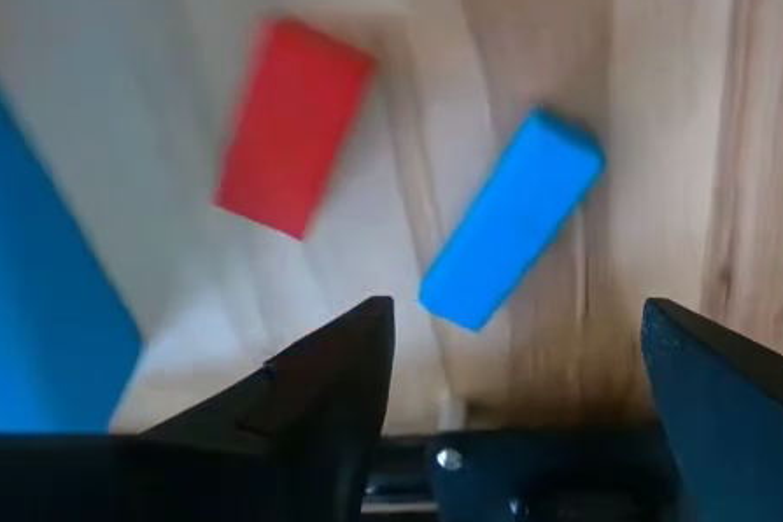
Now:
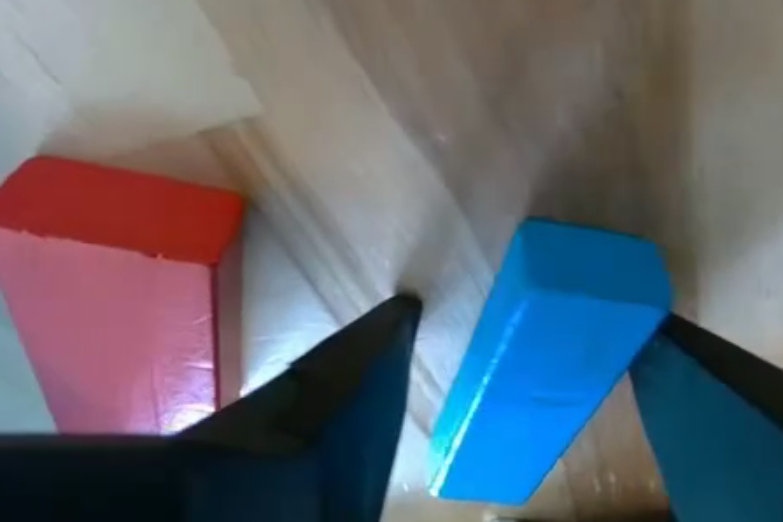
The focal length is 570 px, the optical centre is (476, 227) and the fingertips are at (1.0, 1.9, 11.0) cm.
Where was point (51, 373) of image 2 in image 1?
[243, 142]
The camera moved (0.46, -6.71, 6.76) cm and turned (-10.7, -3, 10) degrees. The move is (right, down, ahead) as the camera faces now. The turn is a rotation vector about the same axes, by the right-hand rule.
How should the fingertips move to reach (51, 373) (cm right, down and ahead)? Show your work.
Same point in image 1: (243, 142)
Lens distortion: small
Without the rotation = (243, 142) rotated by (10.7, 3, -10) degrees = (248, 73)
Parallax in y = 73 - 373 = -300 px
Pixels from centre = 73 - 227 = -154 px
Depth = (focal length * move down - pixels from centre * move ahead) / parallax = (570 * (-6.71) - (-154) * 6.76) / (-300) = (-3824.7 - (-1041.04)) / (-300) = -2783.66 / (-300) = 9.3 cm
Right of the camera = (x - centre x) * depth / focal length = (51 - 476) * 9.3 / 570 = -6.9 cm
Down from the camera = (y - centre y) * depth / focal length = (373 - 227) * 9.3 / 570 = 2.4 cm
Offset = (right, down, depth) - fingertips = (-6.9, 2.4, 9.3) - (1.0, 1.9, 11.0) = (-7.9, 0.5, -1.7) cm
Between the fingers? no
